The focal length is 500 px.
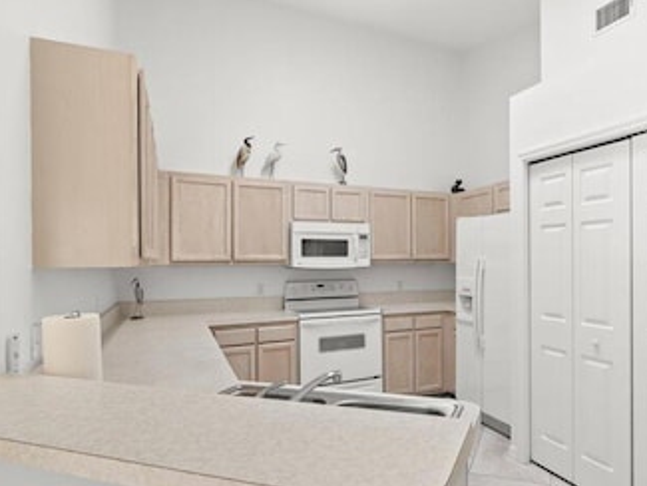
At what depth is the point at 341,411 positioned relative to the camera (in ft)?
3.39

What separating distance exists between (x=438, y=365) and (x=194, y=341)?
2627 millimetres

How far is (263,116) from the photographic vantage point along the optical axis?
16.2ft

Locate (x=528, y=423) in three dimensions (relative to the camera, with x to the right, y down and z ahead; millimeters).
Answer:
(1420, 1245, 3198)

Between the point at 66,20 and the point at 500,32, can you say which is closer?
the point at 66,20

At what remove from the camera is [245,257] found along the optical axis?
450 centimetres

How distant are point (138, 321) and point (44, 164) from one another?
2.56 m

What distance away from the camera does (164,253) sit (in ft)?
13.7

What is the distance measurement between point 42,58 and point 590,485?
10.7 ft

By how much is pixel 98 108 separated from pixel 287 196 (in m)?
2.80

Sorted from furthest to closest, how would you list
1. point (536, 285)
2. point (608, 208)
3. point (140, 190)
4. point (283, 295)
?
point (283, 295), point (536, 285), point (608, 208), point (140, 190)

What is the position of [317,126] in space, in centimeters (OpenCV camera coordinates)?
(0, -112, 512)

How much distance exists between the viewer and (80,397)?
123 centimetres

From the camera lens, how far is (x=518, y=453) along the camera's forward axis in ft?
10.6

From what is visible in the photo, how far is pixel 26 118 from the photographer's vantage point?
179 cm

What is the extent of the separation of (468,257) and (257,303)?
2.02 m

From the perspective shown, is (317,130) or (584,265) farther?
(317,130)

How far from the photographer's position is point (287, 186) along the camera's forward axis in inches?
183

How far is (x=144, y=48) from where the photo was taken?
459 cm

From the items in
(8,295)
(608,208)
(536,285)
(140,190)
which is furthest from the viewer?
(536,285)

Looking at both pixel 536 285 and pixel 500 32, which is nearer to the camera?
pixel 536 285

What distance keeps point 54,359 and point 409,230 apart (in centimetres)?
389

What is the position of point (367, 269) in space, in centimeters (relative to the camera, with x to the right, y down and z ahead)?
(50, 30, 526)
